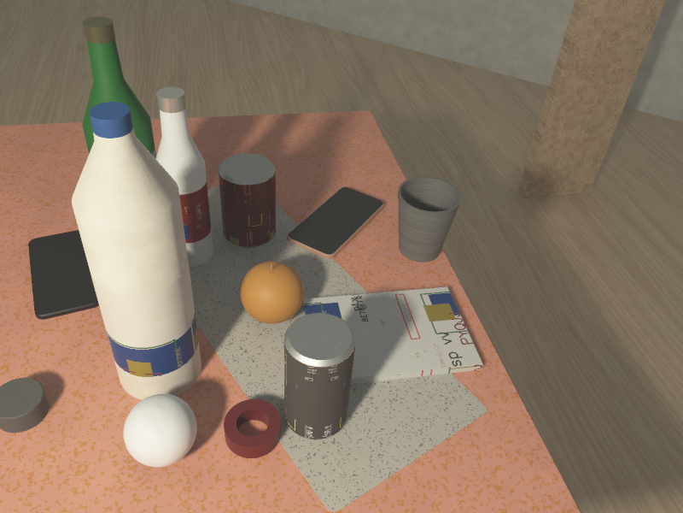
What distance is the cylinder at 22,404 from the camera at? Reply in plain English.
The estimated depth of the cylinder at 22,404 from the camera is 59.7 cm.
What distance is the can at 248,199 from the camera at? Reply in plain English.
The estimated depth of the can at 248,199 from the camera is 78.2 cm.
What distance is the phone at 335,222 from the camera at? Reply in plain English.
The estimated depth of the phone at 335,222 from the camera is 88.1 cm.
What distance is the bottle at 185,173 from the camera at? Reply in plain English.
The estimated depth of the bottle at 185,173 from the camera is 71.3 cm.
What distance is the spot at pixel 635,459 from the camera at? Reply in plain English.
The estimated depth of the spot at pixel 635,459 from the camera is 138.5 cm.
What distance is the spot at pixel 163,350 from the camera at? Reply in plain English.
The estimated depth of the spot at pixel 163,350 from the camera is 59.4 cm.
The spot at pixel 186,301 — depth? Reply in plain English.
The distance from the camera to the spot at pixel 186,301 is 58.9 cm.
